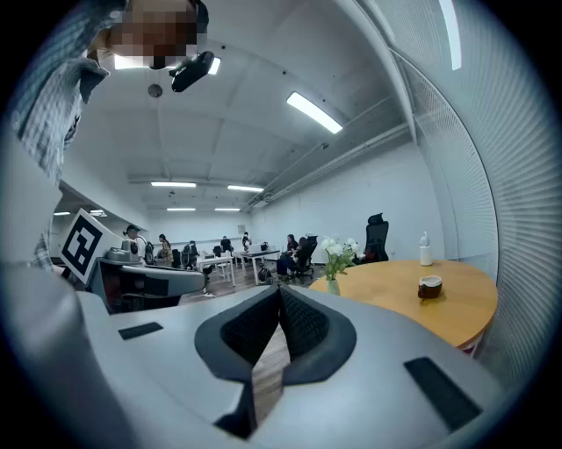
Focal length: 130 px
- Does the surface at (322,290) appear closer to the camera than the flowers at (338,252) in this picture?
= No.
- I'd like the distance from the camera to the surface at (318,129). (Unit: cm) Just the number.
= 300.0
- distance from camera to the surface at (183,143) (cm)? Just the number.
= 261.2
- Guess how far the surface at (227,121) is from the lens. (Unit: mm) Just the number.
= 2415
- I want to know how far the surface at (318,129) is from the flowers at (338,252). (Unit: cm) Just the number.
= 364.9
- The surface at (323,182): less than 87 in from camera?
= No.
